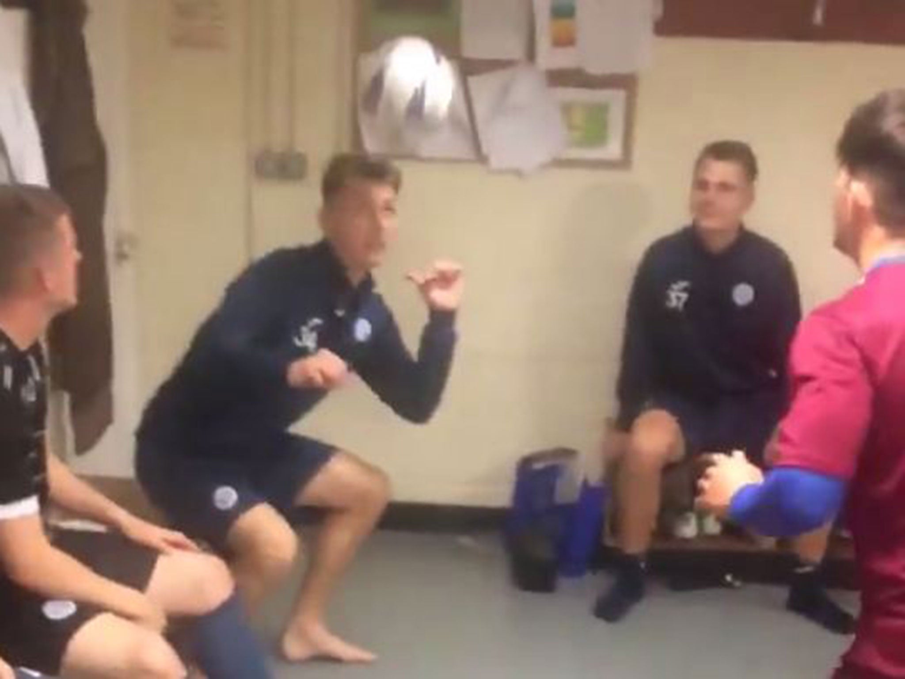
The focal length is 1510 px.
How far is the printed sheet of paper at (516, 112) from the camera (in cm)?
372.9
